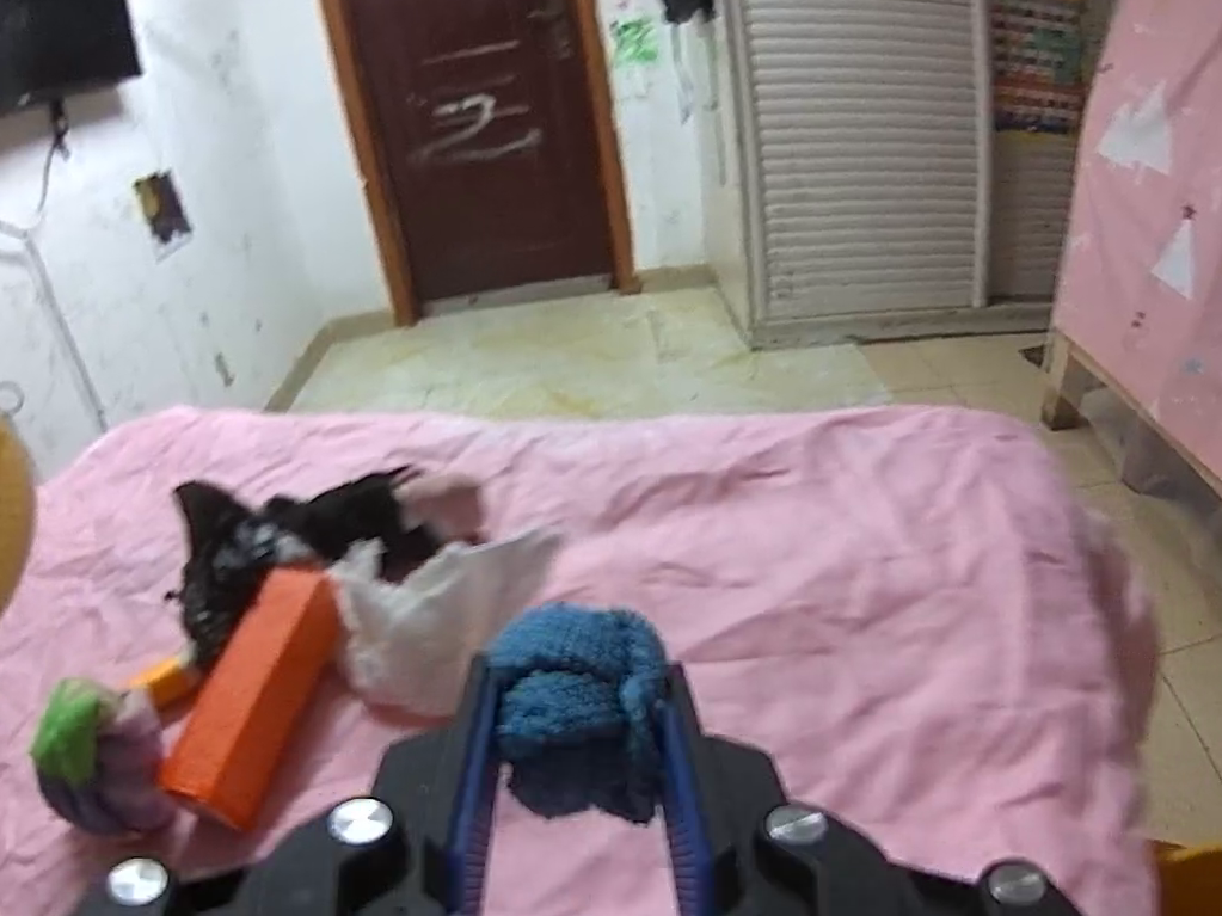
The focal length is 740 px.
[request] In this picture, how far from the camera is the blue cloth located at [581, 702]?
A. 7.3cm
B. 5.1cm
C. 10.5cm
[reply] C
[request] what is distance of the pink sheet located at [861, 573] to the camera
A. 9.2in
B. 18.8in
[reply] A
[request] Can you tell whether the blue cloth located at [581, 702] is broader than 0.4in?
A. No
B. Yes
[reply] B
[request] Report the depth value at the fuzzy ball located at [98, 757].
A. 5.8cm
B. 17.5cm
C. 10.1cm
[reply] B
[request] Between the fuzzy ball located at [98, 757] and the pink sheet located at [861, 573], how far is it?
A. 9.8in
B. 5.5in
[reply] A
